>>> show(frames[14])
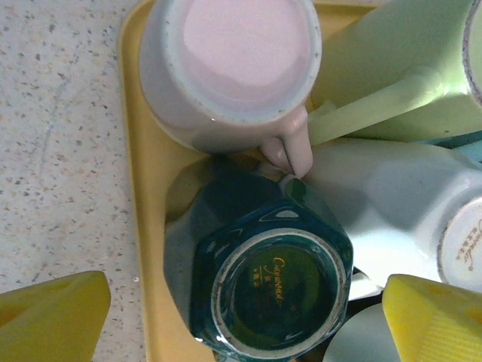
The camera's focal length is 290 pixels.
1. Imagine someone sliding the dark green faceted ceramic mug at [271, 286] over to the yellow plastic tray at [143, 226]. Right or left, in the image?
left
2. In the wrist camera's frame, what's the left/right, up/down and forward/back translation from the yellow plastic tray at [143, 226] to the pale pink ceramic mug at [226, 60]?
right: 5.9 centimeters / up: 6.8 centimeters / back: 10.1 centimeters
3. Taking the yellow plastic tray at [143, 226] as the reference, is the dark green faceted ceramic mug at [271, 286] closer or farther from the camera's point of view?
closer
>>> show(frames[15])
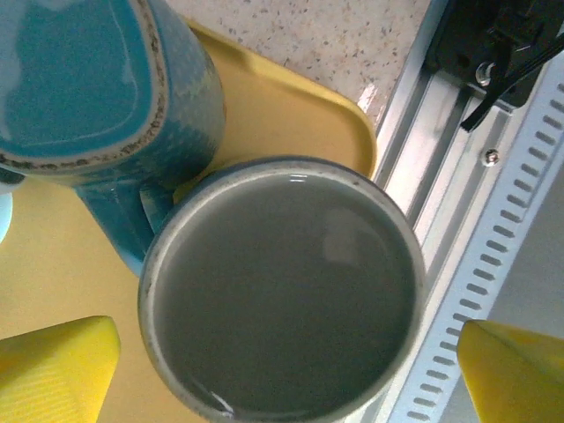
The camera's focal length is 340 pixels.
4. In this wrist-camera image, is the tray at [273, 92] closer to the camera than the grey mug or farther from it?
farther
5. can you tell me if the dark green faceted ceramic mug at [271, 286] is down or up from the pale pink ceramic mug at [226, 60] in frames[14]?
down
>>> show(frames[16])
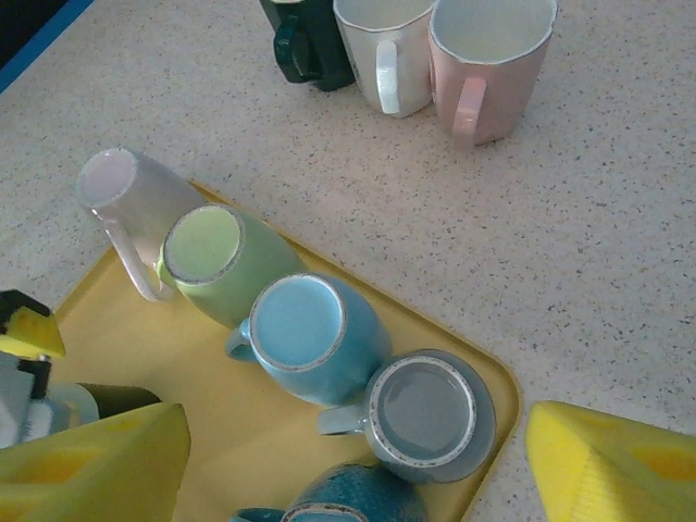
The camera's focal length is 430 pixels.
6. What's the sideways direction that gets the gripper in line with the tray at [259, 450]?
left
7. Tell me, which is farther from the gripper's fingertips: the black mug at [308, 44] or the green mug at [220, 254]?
the black mug
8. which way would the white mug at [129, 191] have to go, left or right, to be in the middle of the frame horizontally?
right
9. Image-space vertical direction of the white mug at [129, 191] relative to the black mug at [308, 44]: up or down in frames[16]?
down
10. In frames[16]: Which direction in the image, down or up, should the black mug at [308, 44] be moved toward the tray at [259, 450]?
down
